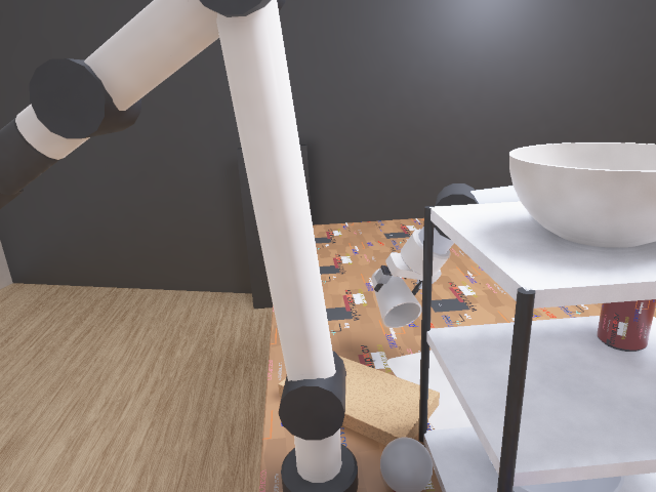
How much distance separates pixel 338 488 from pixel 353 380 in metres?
0.229

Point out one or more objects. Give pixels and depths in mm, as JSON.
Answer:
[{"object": "cup", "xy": [395, 297], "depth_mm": 790}, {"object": "ball", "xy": [406, 465], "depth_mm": 560}, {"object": "bowl", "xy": [589, 193], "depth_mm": 358}]

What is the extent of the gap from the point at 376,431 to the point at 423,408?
7.8 centimetres

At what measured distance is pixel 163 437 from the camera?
2.050 metres

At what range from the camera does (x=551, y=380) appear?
50.0 cm

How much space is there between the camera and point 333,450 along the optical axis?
0.562 m

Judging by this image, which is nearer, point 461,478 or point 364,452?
point 461,478

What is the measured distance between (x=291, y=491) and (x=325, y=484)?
42 mm

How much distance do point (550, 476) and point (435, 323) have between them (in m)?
0.612

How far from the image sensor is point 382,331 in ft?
3.205

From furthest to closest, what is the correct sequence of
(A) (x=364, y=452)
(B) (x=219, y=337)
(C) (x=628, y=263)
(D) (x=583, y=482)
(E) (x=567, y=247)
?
(B) (x=219, y=337)
(A) (x=364, y=452)
(D) (x=583, y=482)
(E) (x=567, y=247)
(C) (x=628, y=263)

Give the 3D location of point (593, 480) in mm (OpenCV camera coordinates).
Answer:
(325, 286, 560)

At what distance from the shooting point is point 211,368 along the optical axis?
2.543m

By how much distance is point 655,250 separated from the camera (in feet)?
1.287

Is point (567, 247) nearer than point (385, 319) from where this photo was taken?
Yes

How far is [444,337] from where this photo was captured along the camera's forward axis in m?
0.594

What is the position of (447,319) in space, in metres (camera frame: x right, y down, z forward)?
(0.264, 0.162, 1.015)

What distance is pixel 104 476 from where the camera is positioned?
73.02 inches
